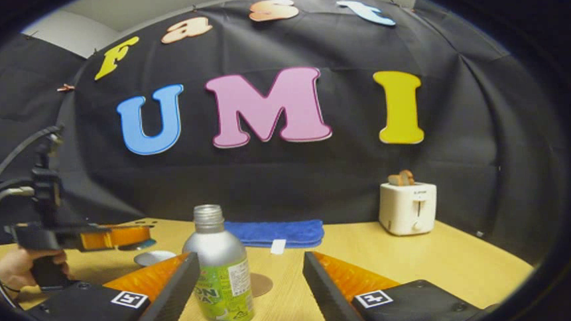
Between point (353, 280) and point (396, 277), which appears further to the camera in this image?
point (396, 277)

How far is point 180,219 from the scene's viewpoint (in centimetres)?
66.0

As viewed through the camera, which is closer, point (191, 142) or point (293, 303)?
point (293, 303)

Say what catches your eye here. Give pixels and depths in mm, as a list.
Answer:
- coaster (260, 284): 277 mm
- bottle (221, 272): 157 mm
- folded blue towel (274, 233): 515 mm
- cream toaster (408, 206): 439 mm

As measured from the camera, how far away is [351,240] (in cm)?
46.7

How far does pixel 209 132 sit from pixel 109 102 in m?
0.48

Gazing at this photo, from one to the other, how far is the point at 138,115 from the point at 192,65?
0.30 m

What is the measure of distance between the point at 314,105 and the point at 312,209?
36.4 centimetres

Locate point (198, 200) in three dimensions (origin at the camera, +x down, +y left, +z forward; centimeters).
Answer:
(15.2, 29.7, 63.3)

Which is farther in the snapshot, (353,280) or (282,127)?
(282,127)

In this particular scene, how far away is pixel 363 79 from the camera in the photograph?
561 mm

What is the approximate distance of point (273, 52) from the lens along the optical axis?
571 millimetres

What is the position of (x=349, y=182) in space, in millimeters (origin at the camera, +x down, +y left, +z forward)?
(71, -203, 601)

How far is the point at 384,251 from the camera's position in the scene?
0.38 meters

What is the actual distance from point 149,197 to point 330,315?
79.3 centimetres

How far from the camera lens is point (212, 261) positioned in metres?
0.16

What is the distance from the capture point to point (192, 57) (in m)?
0.58

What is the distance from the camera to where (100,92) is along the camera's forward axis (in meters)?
0.48
